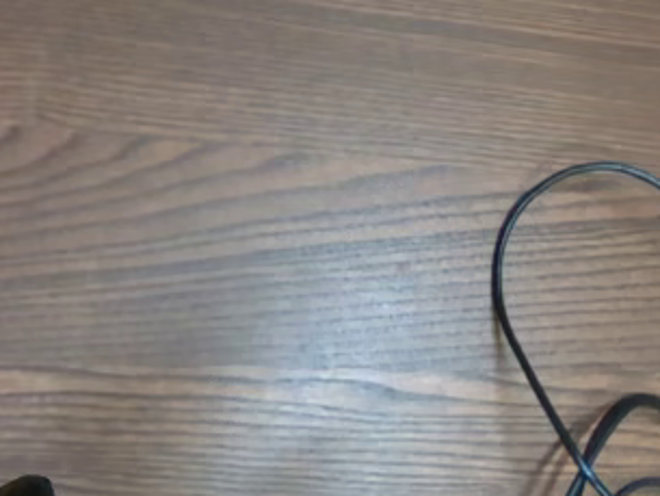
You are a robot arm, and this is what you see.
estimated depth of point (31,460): 34.5 cm
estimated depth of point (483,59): 43.1 cm
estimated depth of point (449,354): 38.3 cm
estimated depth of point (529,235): 40.7 cm
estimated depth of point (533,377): 37.7 cm
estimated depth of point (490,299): 39.4 cm
